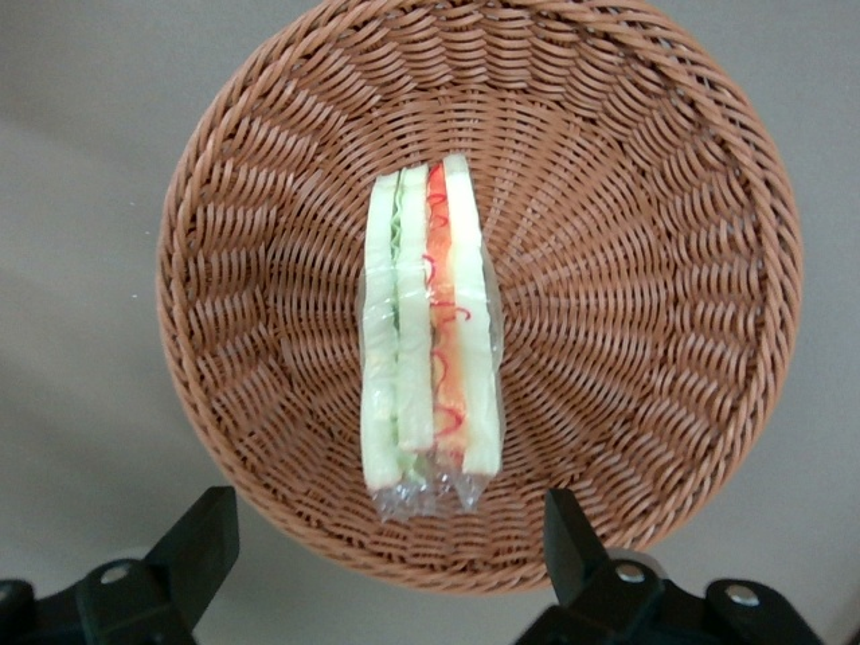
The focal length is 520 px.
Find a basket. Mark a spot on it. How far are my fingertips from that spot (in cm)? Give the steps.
Where the fingertips would meet: at (394, 496), depth ≈ 16.3 cm
Basket: at (634, 191), depth ≈ 25.8 cm
Forward = object depth − fingertip depth = 25.8 − 16.3 = 9.5 cm
Right of the fingertips ≈ 11.2 cm
Down from the fingertips ≈ -12.1 cm
Straight-line distance = √(forward² + right² + down²) = √(9.5² + 11.2² + (-12.1)²) = 19.0 cm
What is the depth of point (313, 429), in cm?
30.0
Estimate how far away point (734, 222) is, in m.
0.23
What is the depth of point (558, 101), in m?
0.25
